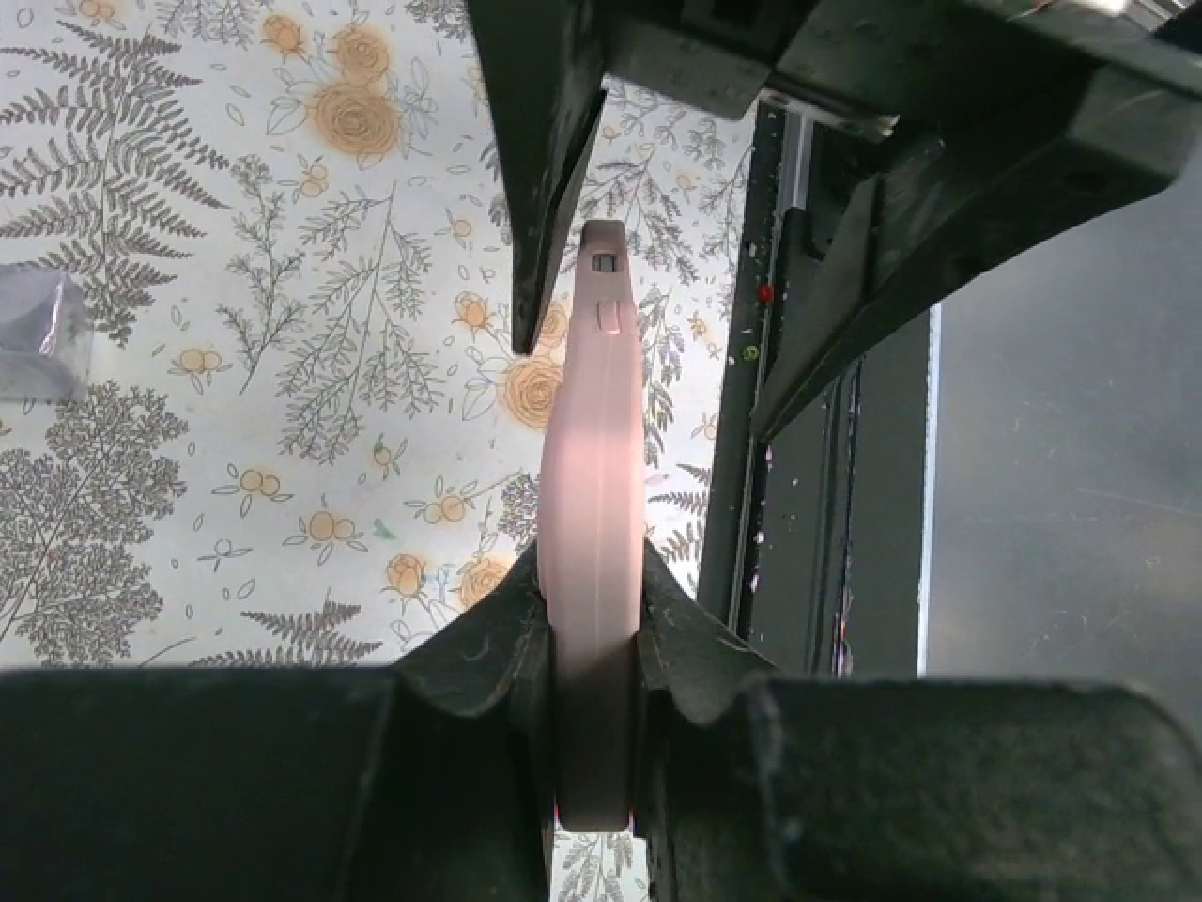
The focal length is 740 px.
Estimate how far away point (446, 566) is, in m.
0.353
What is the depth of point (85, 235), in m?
0.323
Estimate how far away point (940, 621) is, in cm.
45.8
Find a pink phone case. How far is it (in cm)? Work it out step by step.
Pixel: (590, 483)
Edges: (538, 526), (643, 526)
Size in pixels = 643 - 538 = 105 px
Real size ≈ 1.3 cm
Distance = focal length × real size / size in pixels = 740 × 1.3 / 105 = 9.2 cm
